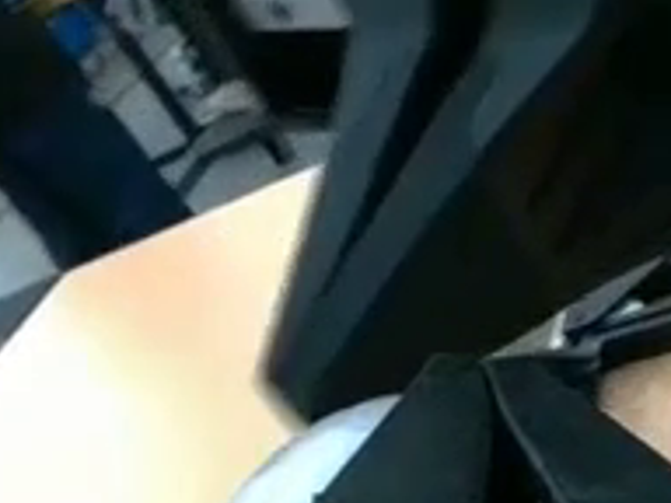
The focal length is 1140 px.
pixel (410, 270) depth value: 12.6 centimetres.
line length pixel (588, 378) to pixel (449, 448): 56.1 centimetres.
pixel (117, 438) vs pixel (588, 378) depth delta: 28.6 centimetres.
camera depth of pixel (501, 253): 13.1 centimetres.
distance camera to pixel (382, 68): 14.5 centimetres.
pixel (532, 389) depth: 9.8 centimetres.
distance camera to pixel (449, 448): 8.4 centimetres.
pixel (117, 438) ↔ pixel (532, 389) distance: 84.7 centimetres.
